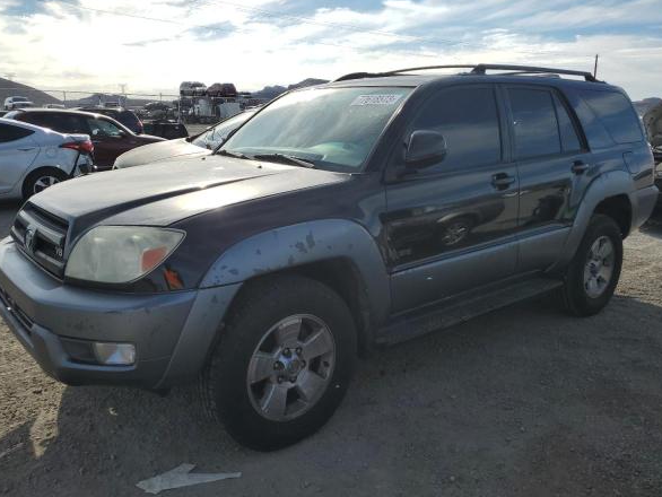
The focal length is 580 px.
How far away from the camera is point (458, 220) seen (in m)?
3.47

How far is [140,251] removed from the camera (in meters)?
2.51

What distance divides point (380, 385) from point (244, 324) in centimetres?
130

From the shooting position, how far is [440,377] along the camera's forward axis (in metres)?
3.72

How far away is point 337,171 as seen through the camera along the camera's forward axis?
320 centimetres

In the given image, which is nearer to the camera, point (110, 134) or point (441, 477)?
point (441, 477)

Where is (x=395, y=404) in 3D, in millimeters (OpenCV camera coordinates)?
(376, 906, 3383)

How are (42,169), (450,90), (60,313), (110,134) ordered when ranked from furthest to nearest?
1. (110,134)
2. (42,169)
3. (450,90)
4. (60,313)

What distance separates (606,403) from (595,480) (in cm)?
82

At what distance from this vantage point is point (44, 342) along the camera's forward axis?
2549mm

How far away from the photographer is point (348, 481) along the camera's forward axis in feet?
8.84

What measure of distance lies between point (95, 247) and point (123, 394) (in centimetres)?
124

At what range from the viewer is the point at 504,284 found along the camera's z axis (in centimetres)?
401

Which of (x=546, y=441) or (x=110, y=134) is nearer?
(x=546, y=441)

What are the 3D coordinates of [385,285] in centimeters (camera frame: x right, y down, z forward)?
(29, 20, 313)

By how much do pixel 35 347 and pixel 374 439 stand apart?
1.69 meters

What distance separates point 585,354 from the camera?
4116 mm

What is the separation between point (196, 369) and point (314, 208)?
0.94 meters

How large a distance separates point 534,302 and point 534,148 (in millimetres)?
1635

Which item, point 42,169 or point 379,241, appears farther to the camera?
point 42,169

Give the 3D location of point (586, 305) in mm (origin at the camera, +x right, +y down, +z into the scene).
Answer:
(2056, 458, 4679)

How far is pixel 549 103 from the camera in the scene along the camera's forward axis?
433 cm

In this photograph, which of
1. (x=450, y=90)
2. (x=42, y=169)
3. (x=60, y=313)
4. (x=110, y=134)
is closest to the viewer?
(x=60, y=313)
